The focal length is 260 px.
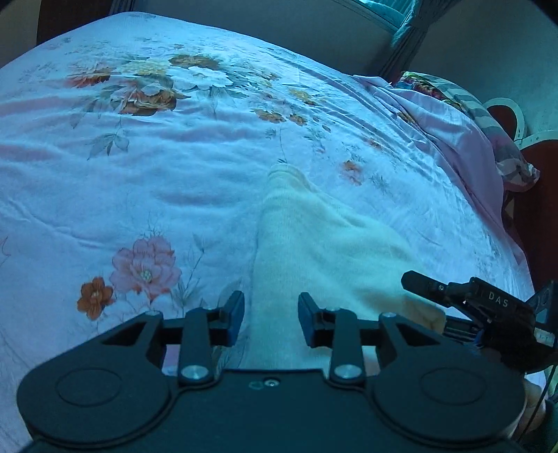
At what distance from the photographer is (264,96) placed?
1.558ft

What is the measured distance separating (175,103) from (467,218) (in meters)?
0.76

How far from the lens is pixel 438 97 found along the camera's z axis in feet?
2.57

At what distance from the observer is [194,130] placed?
0.33 m

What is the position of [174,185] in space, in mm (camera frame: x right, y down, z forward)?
(-105, -54, 261)

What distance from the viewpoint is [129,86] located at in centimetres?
33.9

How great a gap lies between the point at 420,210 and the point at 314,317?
1.456 ft

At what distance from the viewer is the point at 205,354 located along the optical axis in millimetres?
67

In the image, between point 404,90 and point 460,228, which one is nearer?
point 460,228

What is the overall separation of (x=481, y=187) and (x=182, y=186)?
3.103 feet

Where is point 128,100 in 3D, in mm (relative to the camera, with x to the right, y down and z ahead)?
(-224, -210, 319)

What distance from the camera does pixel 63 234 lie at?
0.583ft

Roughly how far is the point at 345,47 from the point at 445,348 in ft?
6.61

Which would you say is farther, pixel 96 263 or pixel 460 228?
pixel 460 228

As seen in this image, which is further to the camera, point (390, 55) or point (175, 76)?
point (390, 55)

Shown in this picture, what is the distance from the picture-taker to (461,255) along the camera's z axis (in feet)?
1.43

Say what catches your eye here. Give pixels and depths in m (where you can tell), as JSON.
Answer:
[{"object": "cream garment", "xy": [313, 244]}, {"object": "bedsheet", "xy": [140, 192], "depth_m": 0.239}, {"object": "floral pillow", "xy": [471, 115], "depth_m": 0.737}]

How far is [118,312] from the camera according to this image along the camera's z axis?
16.5cm
